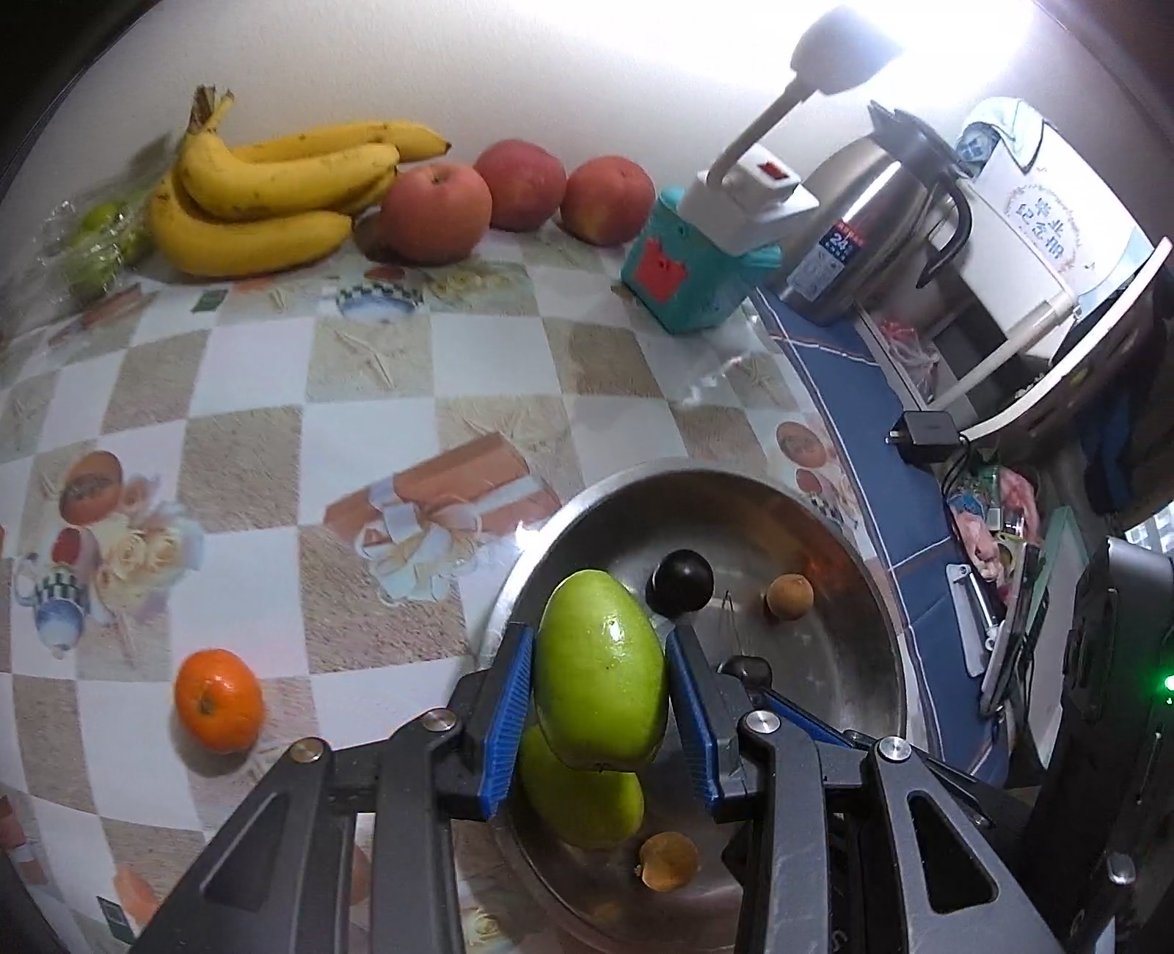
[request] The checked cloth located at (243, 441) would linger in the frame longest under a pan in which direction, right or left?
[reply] left
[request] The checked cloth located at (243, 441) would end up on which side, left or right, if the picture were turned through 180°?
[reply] right
